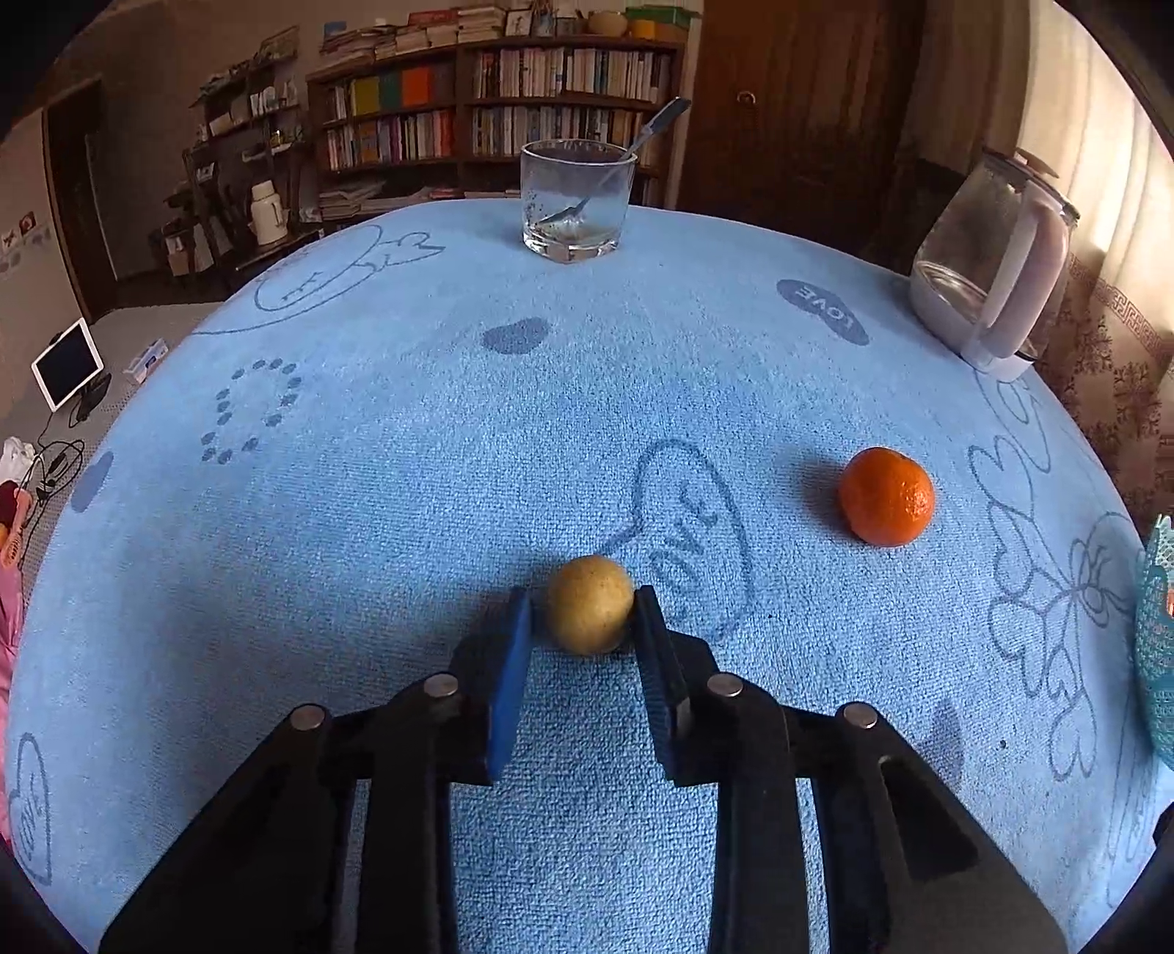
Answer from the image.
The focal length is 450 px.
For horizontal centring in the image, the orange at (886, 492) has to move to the left.
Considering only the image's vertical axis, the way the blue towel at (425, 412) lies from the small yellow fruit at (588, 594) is up.
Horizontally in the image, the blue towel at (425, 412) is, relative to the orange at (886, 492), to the left.
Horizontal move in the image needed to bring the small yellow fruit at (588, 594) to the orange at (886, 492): right.
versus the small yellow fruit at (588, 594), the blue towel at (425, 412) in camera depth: farther
